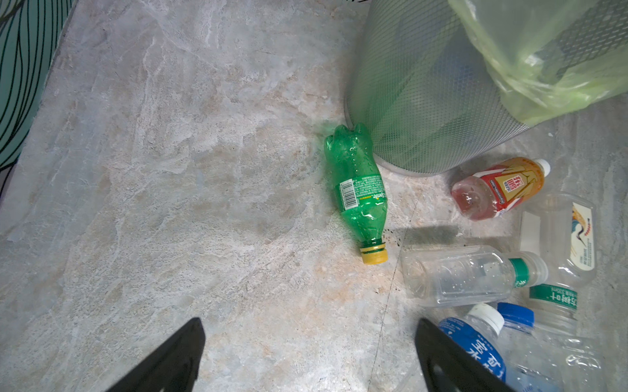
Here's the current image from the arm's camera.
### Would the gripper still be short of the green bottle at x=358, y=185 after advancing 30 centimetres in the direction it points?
No.

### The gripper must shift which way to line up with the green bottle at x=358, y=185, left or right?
Right.

